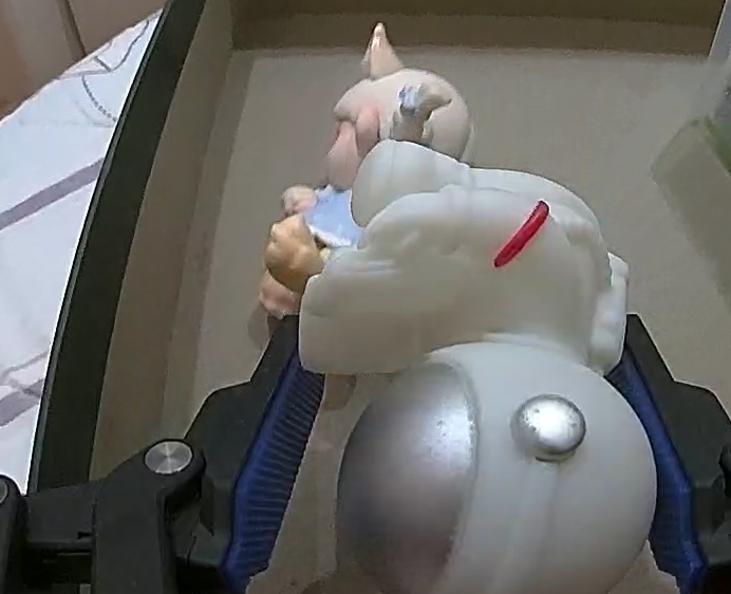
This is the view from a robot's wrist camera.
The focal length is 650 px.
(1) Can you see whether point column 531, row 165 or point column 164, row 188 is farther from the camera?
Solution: point column 531, row 165
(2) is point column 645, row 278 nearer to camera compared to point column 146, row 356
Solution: no
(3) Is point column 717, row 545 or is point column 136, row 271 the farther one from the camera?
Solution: point column 136, row 271
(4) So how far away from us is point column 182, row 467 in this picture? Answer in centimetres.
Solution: 8.3 centimeters
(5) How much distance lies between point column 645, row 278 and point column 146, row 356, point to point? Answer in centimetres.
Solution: 13.3 centimeters
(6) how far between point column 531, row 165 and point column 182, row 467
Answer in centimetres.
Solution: 14.9 centimeters
